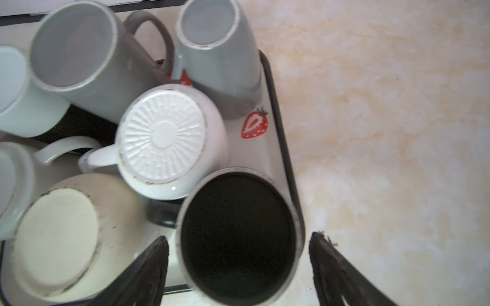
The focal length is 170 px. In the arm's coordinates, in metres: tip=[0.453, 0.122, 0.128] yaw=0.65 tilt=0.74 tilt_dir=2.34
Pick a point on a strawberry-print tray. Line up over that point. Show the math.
Strawberry-print tray: pixel (259, 152)
Going straight down, the gripper lands at: (238, 237)
Gap right in the picture ~ 0.018 m
Gap up in the picture ~ 0.073 m
Picture right, in the arm's axes = (cos(yaw), sin(yaw)) = (cos(0.65), sin(0.65)) = (0.796, 0.605)
Picture up, in the arm's axes = (-sin(yaw), cos(yaw)) = (-0.605, 0.796)
Move = gap right * picture right + gap up * picture up = 0.018 * (0.796, 0.605) + 0.073 * (-0.605, 0.796) = (-0.030, 0.069) m
Target = tip + move = (0.453, 0.122) + (-0.030, 0.069) = (0.423, 0.191) m
Distance to move = sqrt((-0.030)**2 + 0.069**2) = 0.075 m
Already lined up (within 0.02 m)? 0.075 >= 0.02, so no
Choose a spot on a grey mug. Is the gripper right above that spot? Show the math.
Grey mug: pixel (90, 64)
Going straight down, the gripper lands at: (238, 237)
Gap right in the picture ~ -0.104 m
Gap up in the picture ~ 0.109 m
Picture right, in the arm's axes = (cos(yaw), sin(yaw)) = (cos(0.65), sin(0.65)) = (0.796, 0.605)
Picture up, in the arm's axes = (-sin(yaw), cos(yaw)) = (-0.605, 0.796)
Move = gap right * picture right + gap up * picture up = -0.104 * (0.796, 0.605) + 0.109 * (-0.605, 0.796) = (-0.149, 0.024) m
Target = tip + move = (0.453, 0.122) + (-0.149, 0.024) = (0.304, 0.146) m
Distance to move = sqrt((-0.149)**2 + 0.024**2) = 0.151 m
Lined up (within 0.02 m)? 0.151 >= 0.02, so no
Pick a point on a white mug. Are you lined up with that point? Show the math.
White mug: pixel (169, 148)
Going straight down, the gripper lands at: (238, 237)
Gap right in the picture ~ -0.055 m
Gap up in the picture ~ 0.057 m
Picture right, in the arm's axes = (cos(yaw), sin(yaw)) = (cos(0.65), sin(0.65)) = (0.796, 0.605)
Picture up, in the arm's axes = (-sin(yaw), cos(yaw)) = (-0.605, 0.796)
Move = gap right * picture right + gap up * picture up = -0.055 * (0.796, 0.605) + 0.057 * (-0.605, 0.796) = (-0.078, 0.012) m
Target = tip + move = (0.453, 0.122) + (-0.078, 0.012) = (0.375, 0.134) m
Distance to move = sqrt((-0.078)**2 + 0.012**2) = 0.079 m
Lined up (within 0.02 m)? 0.079 >= 0.02, so no
